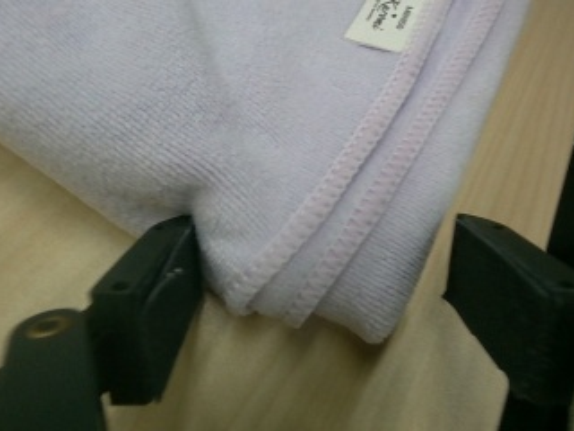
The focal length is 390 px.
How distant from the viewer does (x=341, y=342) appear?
11.0 cm

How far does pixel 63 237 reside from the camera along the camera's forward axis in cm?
10.7

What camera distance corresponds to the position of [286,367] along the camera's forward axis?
104mm

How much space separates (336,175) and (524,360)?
0.051 m

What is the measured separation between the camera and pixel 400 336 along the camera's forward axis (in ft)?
0.374

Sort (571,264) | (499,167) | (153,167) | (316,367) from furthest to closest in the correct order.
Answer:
(571,264), (499,167), (316,367), (153,167)

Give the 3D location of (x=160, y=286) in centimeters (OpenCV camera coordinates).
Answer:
(-2.2, 1.2, 6.8)

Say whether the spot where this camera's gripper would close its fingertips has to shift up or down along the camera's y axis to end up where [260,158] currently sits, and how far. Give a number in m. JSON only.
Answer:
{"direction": "up", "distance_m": 0.021}

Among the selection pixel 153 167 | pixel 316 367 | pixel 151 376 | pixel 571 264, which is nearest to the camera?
pixel 151 376

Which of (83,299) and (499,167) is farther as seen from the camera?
(499,167)

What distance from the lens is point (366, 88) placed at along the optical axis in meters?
0.107

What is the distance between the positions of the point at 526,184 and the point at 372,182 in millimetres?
90

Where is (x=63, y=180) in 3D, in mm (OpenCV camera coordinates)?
(-53, -8, 91)

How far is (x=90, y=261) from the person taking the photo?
0.106 m

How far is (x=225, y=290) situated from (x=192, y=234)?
0.014m

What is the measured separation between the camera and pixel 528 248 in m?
0.077

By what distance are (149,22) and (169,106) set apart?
0.022m

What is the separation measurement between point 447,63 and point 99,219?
0.351ft

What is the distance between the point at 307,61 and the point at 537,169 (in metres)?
0.103

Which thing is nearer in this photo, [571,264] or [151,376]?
[151,376]

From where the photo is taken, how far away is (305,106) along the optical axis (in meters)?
0.103

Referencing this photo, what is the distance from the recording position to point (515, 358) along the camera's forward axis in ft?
0.229

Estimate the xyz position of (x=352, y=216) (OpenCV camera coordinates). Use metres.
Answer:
(0.015, 0.000, 0.088)

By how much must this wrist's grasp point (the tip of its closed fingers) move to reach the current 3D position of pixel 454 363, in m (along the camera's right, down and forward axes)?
(0.040, 0.036, 0.001)

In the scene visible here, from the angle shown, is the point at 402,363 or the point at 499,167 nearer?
the point at 402,363

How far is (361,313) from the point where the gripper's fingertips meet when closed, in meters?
0.031

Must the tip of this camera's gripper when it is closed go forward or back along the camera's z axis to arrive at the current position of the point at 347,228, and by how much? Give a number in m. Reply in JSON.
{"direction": "back", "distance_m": 0.027}
